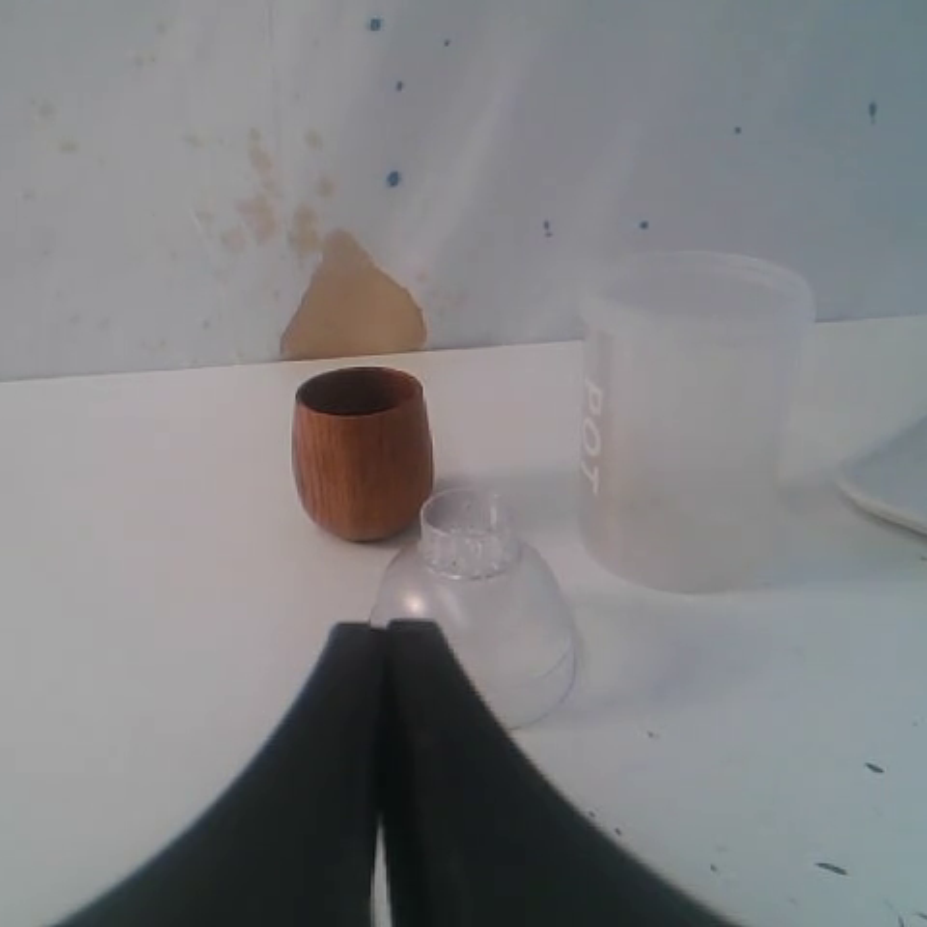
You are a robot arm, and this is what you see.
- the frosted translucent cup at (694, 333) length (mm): 164
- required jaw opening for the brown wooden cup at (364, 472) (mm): 73
